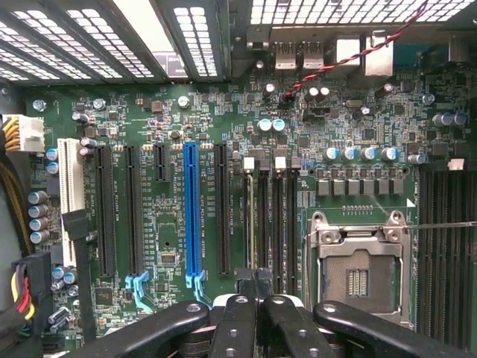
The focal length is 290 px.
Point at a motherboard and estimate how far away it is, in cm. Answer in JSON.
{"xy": [201, 182], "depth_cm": 20.7}
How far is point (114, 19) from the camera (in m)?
0.116
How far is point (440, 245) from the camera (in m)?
0.208
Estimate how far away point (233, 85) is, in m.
0.204
